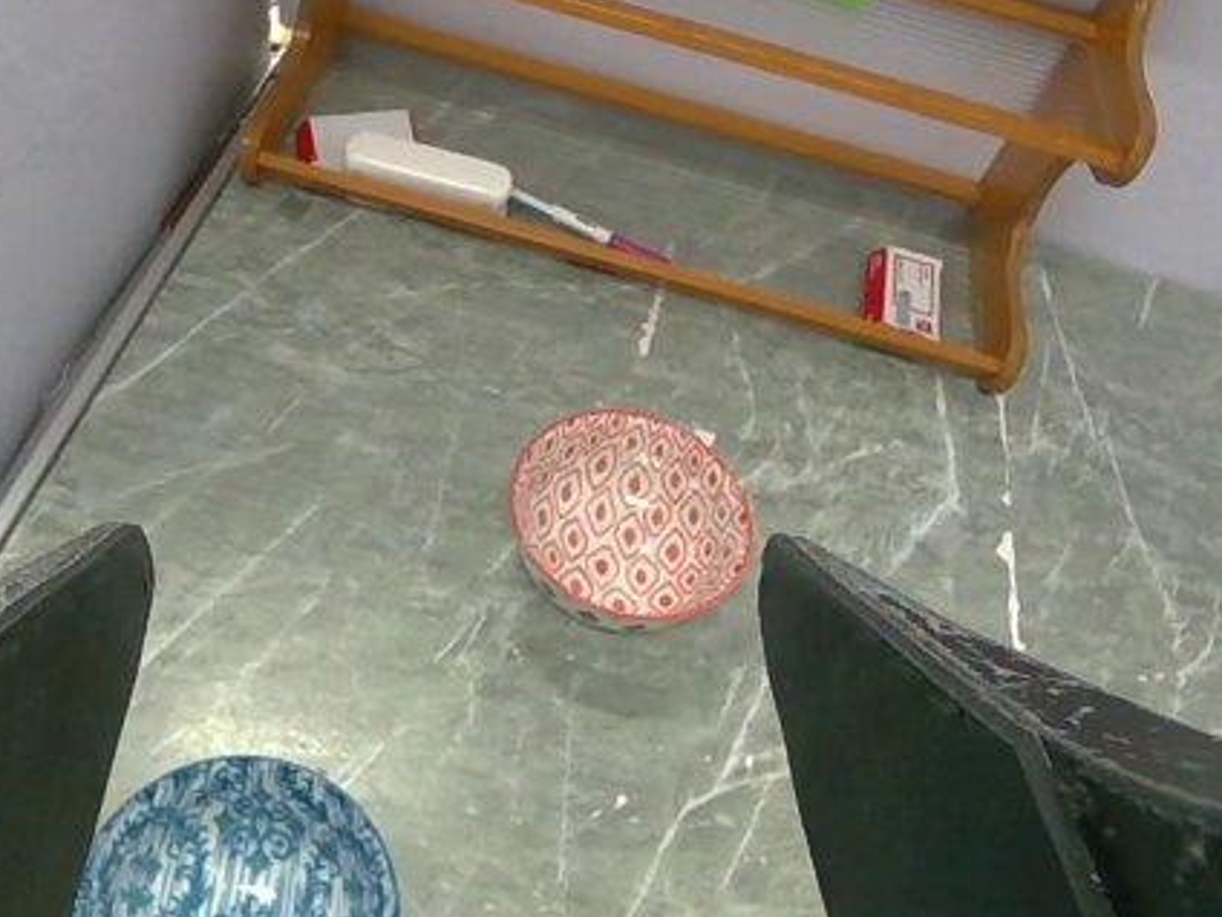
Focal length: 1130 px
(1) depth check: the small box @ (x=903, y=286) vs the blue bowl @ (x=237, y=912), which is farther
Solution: That would be the small box.
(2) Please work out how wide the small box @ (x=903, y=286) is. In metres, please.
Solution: I'd say 0.046 m.
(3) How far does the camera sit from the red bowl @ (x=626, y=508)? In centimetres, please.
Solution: Depth: 58.4 cm.
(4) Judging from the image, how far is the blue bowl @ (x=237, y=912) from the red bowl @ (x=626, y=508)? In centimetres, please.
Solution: Close to 26.8 cm.
